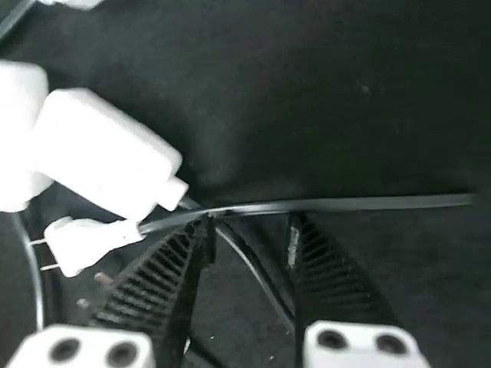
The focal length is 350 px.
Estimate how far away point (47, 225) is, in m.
0.157
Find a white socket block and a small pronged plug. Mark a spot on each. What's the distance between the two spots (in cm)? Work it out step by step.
White socket block: pixel (107, 165), depth ≈ 12.2 cm
Small pronged plug: pixel (77, 242), depth ≈ 13.9 cm
Gap across the image ≈ 3.5 cm
Depth gap = 13.9 - 12.2 = 1.7 cm
Distance = √(gap across the image² + depth gap²) = √(3.5² + 1.7²) = 3.9 cm
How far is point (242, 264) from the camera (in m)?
0.147
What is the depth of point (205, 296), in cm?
15.5
